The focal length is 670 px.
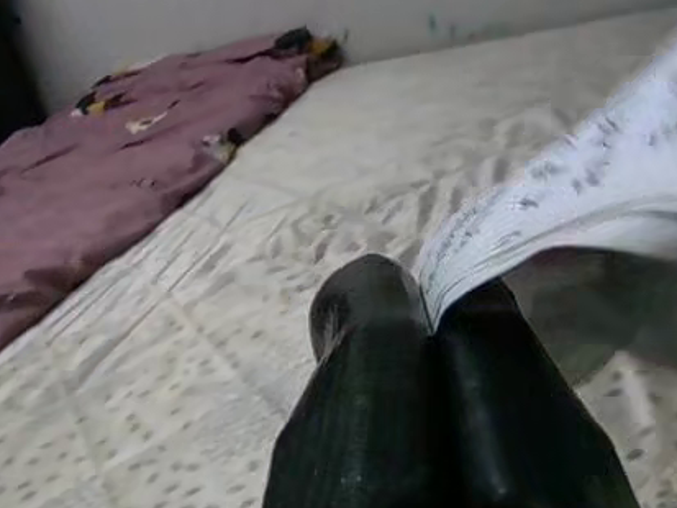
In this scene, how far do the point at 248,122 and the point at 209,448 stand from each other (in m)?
0.73

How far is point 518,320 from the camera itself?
0.245ft

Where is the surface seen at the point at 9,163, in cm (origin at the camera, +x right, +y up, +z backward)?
(-54.6, 15.0, -112.9)

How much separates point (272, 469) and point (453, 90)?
0.95m

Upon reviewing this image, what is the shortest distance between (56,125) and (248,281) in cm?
94.8

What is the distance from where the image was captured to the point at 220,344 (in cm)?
46.1

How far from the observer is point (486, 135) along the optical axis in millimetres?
748

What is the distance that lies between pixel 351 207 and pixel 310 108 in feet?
1.56

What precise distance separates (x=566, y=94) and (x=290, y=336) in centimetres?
55.3

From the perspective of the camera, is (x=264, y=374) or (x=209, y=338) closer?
(x=264, y=374)

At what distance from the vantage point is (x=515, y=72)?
976 mm

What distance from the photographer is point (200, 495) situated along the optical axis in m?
0.33

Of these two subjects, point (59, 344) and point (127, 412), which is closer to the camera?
point (127, 412)

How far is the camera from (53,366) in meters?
0.50

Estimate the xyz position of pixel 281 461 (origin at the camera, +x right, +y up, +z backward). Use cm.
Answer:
(-0.6, -2.0, -6.5)

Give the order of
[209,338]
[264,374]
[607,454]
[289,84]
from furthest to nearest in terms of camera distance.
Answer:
[289,84] > [209,338] > [264,374] > [607,454]

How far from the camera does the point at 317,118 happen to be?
100.5 centimetres

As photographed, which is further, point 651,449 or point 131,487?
point 131,487

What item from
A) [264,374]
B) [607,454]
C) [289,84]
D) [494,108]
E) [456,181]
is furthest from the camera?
[289,84]

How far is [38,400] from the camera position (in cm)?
45.6

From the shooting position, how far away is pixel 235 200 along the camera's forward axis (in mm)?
749

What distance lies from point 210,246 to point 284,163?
23.3 cm

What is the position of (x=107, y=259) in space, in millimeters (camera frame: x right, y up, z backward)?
(-229, -6, -670)
